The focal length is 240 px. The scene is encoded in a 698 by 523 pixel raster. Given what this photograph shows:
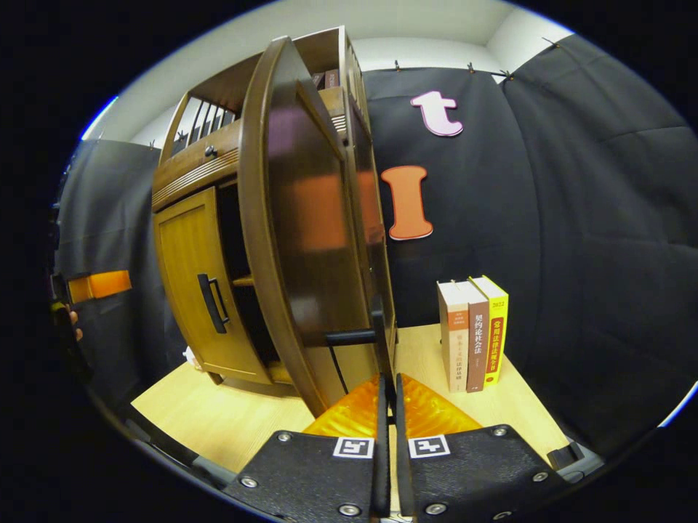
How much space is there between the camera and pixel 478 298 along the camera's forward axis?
42.5 cm

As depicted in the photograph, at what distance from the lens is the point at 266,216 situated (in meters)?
0.109

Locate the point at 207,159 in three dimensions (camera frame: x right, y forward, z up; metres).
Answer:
(-0.329, 0.407, 0.256)

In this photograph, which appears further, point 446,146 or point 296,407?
point 446,146

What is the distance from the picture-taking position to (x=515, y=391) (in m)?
0.384

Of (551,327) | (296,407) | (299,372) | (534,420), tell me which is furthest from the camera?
(551,327)

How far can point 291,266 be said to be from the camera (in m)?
0.136

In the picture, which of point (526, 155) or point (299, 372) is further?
point (526, 155)

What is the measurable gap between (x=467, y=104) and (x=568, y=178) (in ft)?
1.980

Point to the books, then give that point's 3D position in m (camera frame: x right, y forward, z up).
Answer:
[472, 335], at (0.257, 0.418, -0.179)

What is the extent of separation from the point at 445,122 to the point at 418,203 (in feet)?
1.517

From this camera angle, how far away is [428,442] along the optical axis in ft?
0.180

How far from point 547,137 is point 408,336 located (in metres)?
1.167

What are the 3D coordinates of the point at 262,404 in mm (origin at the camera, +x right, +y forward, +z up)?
(-273, 520, -458)

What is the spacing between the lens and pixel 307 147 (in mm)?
178

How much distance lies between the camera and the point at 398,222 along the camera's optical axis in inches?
35.25

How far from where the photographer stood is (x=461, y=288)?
0.521 m

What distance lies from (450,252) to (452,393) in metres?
0.627
